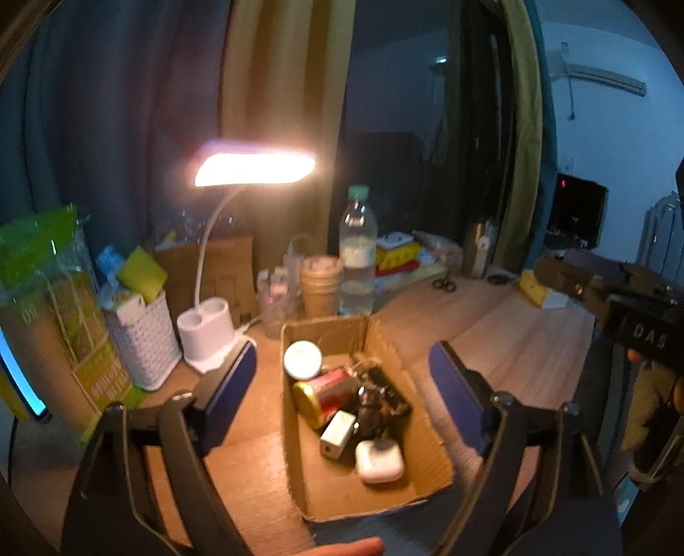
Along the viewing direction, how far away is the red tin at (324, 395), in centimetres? 25.2
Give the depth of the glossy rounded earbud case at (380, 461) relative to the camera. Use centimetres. 20.3
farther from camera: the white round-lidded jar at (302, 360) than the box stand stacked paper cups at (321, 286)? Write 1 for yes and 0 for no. 0
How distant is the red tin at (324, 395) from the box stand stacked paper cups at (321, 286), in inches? 7.4
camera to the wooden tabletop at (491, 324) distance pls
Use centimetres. 44.9
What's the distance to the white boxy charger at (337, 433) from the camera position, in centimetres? 22.7
